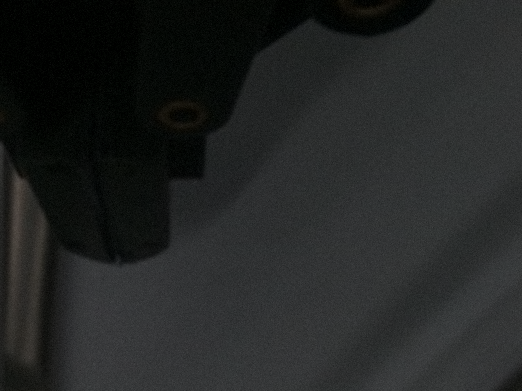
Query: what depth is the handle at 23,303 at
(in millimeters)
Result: roughly 112 mm
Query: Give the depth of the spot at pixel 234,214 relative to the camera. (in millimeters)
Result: roughly 116 mm
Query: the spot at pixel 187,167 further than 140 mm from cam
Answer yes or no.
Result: no
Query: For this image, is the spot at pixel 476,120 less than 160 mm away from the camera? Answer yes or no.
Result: yes
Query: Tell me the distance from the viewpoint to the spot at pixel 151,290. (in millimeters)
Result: roughly 117 mm
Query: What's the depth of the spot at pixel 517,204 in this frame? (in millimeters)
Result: roughly 124 mm
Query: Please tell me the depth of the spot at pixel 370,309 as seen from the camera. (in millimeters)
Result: roughly 125 mm
